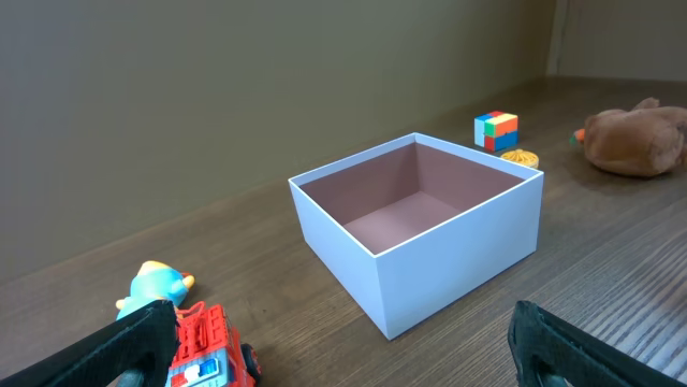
**which way to nudge the arm for the wheel, left or right**
Looks like left.

**which way to nudge the arm for the box at pixel 419,210, left or right**
Looks like right.

**Ignoring left-right and up-down, how far ahead of the fingers along the gripper's pointing direction is the wheel?**
Around 12.1 cm to go.

